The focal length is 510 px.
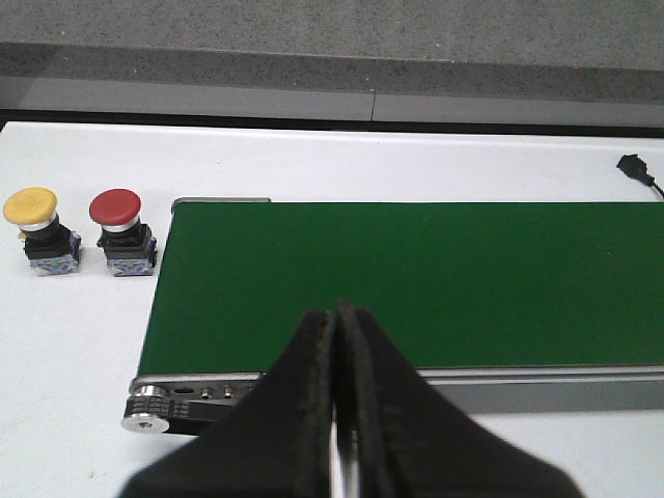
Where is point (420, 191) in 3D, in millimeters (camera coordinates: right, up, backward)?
(93, 37, -539)

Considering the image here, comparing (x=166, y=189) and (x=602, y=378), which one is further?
(x=166, y=189)

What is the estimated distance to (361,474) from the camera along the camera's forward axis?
0.260 feet

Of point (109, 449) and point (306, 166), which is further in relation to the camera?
point (306, 166)

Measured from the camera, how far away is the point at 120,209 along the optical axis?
1.313 feet

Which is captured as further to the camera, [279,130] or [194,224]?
[279,130]

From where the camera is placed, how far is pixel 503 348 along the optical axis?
0.34m

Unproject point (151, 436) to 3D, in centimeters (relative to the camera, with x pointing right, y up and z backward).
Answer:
(-12.6, -14.7, -35.8)

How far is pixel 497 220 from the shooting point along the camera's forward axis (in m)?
0.42

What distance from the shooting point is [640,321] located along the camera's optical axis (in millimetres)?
360

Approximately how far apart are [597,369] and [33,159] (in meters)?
0.55

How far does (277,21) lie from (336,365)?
20.79 inches

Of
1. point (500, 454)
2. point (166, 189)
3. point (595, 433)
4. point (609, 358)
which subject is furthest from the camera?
point (166, 189)

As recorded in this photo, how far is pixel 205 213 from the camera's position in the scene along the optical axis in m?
0.41

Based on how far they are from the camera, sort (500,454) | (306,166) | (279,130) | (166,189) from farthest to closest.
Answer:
1. (279,130)
2. (306,166)
3. (166,189)
4. (500,454)

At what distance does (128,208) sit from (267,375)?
351 mm

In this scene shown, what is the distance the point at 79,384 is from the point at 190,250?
12.7 cm

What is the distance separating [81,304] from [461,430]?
0.42 m

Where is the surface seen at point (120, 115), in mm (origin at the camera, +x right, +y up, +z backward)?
(-244, 127, -589)

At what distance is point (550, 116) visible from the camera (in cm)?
60.3

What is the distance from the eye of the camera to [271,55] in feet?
1.73

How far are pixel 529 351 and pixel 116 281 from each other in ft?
1.10

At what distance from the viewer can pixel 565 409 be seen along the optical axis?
1.246 ft
